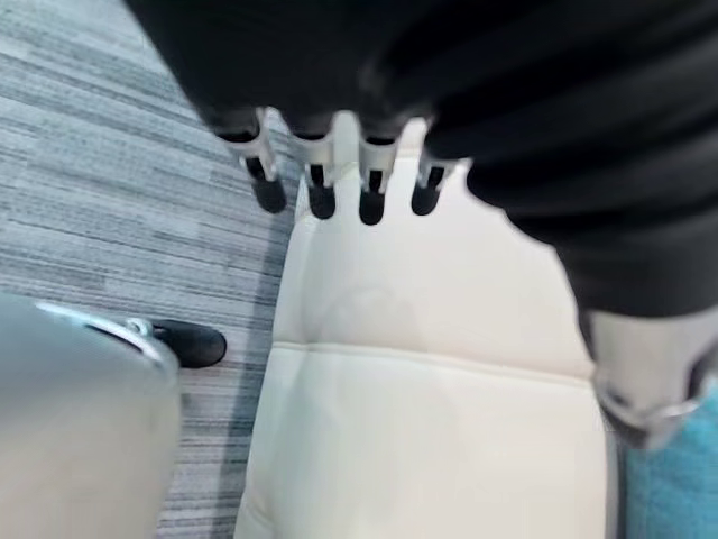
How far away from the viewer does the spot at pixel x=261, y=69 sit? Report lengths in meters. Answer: 0.070 meters
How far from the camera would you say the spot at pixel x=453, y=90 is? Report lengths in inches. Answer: 2.8 inches
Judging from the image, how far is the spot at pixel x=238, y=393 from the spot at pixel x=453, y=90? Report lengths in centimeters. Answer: 56.5 centimeters
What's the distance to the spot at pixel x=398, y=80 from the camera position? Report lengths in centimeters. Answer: 7.1 centimeters
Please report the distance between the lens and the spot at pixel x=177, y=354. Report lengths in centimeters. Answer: 49.3 centimeters
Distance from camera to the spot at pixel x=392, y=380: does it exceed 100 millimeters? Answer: Yes
